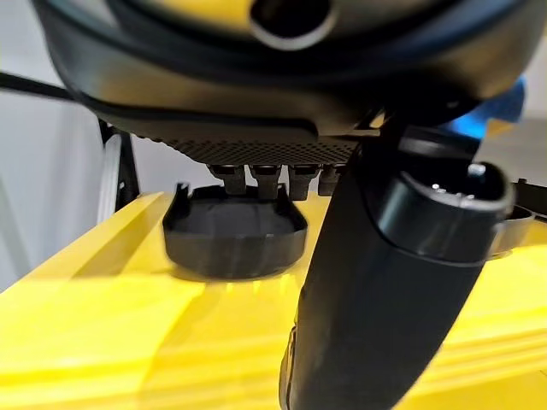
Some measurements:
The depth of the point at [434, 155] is 4.9 cm.
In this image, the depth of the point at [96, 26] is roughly 3.9 cm.
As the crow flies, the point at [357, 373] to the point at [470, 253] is 3.9 cm.
